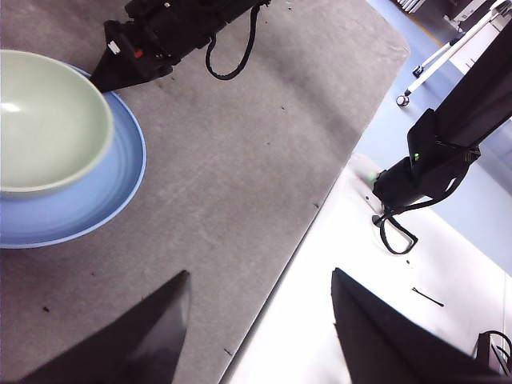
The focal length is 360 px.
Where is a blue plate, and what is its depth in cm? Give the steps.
Location: (61, 216)
Opposite edges: (14, 248), (138, 126)
Size in pixels = sqrt((138 - 14)**2 + (248 - 126)**2) = 174 px
True size ~ 16.1 cm
Distance from the camera = focal length * true size / size in pixels = 360 * 16.1 / 174 = 33.3 cm
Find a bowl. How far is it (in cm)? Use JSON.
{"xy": [56, 122], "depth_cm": 35.0}
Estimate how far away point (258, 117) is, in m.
0.513
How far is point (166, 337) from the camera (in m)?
0.097
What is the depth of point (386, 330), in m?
0.081
